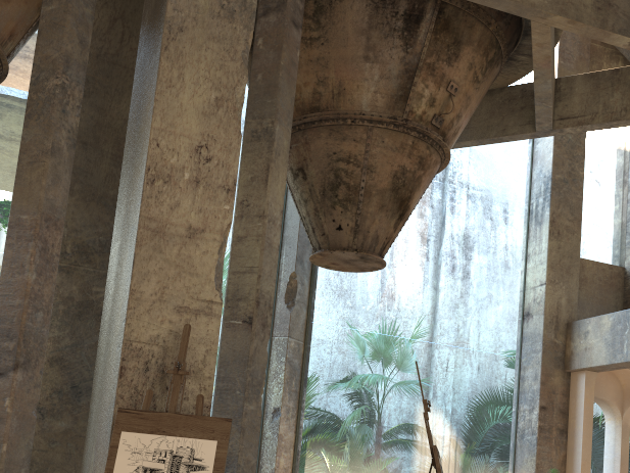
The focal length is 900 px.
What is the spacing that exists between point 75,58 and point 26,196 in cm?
124

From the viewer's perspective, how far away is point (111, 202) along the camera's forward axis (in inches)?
369

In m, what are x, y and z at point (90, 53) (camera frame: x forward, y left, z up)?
(9.66, 2.38, 1.92)

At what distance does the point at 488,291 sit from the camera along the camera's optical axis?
57029mm

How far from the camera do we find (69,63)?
7.40 meters

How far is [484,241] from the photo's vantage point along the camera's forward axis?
58.1 meters

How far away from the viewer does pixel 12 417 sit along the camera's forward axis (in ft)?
21.4

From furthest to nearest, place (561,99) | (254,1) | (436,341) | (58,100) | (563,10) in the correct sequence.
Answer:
(436,341), (561,99), (563,10), (58,100), (254,1)

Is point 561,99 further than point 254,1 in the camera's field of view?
Yes

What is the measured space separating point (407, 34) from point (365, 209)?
173 cm

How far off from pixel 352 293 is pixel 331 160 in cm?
4474

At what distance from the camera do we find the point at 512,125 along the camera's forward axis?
37.1 ft

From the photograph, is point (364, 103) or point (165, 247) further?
point (364, 103)

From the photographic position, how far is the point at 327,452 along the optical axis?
50425 millimetres

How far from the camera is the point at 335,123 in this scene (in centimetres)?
920

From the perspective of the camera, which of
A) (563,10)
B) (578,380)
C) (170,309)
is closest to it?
(170,309)

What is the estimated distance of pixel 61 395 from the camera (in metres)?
8.97

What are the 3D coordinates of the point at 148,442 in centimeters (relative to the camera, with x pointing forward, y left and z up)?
(508, 97, -120)

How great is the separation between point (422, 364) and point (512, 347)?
8220 mm

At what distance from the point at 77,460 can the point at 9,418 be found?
259cm

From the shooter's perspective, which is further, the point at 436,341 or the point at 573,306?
the point at 436,341

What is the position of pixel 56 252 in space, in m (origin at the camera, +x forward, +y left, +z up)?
(7.11, 2.07, -0.13)

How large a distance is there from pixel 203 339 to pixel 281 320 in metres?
6.23
